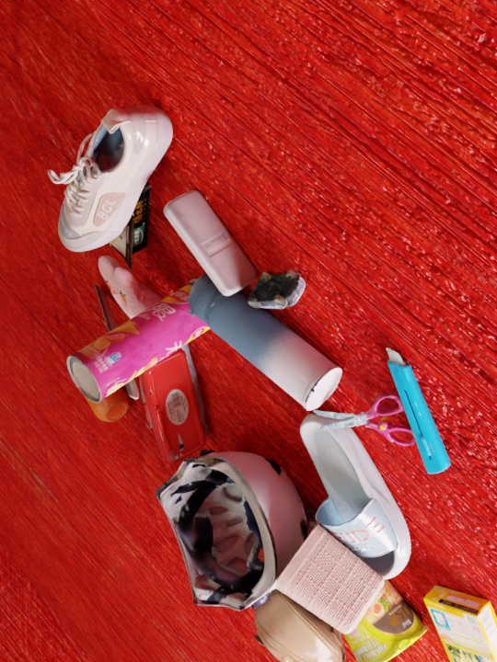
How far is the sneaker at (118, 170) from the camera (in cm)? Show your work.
Edges: (57, 231), (169, 119)
Real span across the line of sight ≈ 19.5 cm
Span in pixels = √((169 − 57)² + (231 − 119)²) = 158 px
Focal length ≈ 840 px
Depth = focal length × real span ÷ span in pixels = 840 × 19.5 ÷ 158 = 103.7 cm
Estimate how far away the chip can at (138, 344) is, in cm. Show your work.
Edges: (75, 384), (191, 312)
Real span across the line of sight ≈ 17.8 cm
Span in pixels = √((191 − 75)² + (384 − 312)²) = 137 px
Depth = focal length × real span ÷ span in pixels = 840 × 17.8 ÷ 137 = 109.1 cm
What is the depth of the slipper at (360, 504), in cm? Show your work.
Edges: (315, 410), (386, 578)
Real span across the line of sight ≈ 23.2 cm
Span in pixels = √((386 − 315)² + (578 − 410)²) = 182 px
Depth = focal length × real span ÷ span in pixels = 840 × 23.2 ÷ 182 = 107.1 cm
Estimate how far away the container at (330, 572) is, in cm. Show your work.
Edges: (294, 554), (369, 607)
Real span across the line of sight ≈ 11.8 cm
Span in pixels = √((369 − 294)² + (607 − 554)²) = 92 px
Depth = focal length × real span ÷ span in pixels = 840 × 11.8 ÷ 92 = 107.7 cm
